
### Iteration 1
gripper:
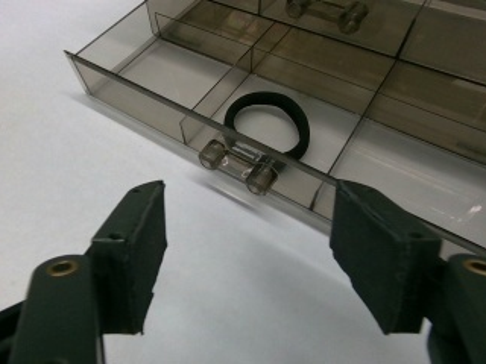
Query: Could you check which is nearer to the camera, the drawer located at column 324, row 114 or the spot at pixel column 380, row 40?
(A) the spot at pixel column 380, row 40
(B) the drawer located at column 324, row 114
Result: A

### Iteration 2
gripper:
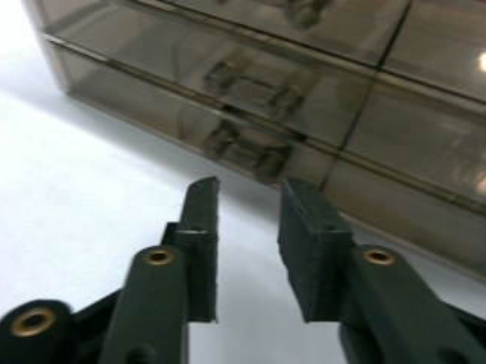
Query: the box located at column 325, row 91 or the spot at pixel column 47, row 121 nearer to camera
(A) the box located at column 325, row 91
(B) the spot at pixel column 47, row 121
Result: A
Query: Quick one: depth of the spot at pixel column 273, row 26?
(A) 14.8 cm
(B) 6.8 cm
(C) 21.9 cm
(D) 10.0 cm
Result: D
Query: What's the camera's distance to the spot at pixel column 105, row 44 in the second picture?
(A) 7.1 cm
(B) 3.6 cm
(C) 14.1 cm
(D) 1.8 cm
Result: C
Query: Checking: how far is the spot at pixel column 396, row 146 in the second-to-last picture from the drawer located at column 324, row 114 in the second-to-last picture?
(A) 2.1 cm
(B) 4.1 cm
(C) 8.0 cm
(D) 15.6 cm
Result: B
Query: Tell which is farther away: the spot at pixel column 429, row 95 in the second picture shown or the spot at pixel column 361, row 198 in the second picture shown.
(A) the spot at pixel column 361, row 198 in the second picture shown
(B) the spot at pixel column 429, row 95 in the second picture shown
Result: A
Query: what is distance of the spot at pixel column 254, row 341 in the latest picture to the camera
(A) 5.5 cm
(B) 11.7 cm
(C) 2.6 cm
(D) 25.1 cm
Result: B
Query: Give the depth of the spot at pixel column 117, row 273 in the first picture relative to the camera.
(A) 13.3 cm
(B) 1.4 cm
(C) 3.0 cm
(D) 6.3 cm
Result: D
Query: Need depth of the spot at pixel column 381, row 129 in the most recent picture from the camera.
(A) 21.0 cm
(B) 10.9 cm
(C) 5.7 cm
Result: B
